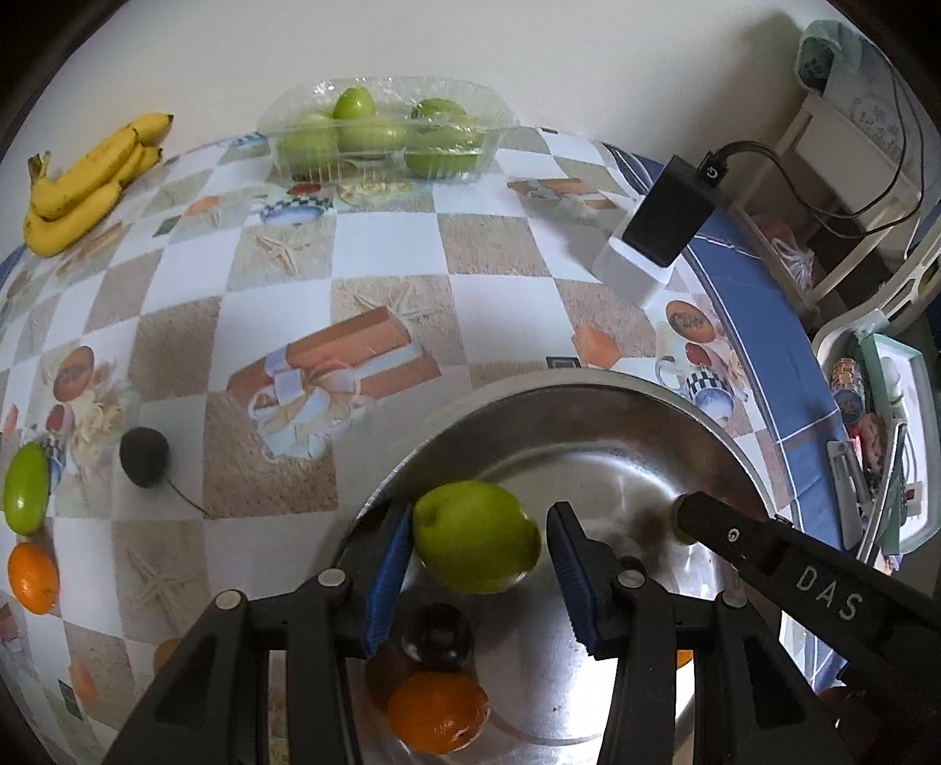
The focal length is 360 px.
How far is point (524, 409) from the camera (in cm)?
14.6
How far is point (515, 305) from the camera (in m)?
0.200
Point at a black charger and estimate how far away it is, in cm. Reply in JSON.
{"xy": [665, 218], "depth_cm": 17.4}
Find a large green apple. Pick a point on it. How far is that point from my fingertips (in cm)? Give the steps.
Where the fingertips would meet: at (476, 508), depth ≈ 13.1 cm
Large green apple: at (477, 536), depth ≈ 10.4 cm
Ahead = object depth - fingertip depth = 10.4 - 13.1 = -2.7 cm
Right of the fingertips ≈ 0.0 cm
Down from the fingertips ≈ 0.2 cm
Straight-line distance = √(ahead² + right² + down²) = √((-2.7)² + 0.0² + 0.2²) = 2.7 cm
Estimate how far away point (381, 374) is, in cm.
16.7
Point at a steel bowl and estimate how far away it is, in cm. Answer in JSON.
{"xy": [589, 389], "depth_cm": 15.2}
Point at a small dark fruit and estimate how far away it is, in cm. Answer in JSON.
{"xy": [439, 639], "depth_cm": 11.2}
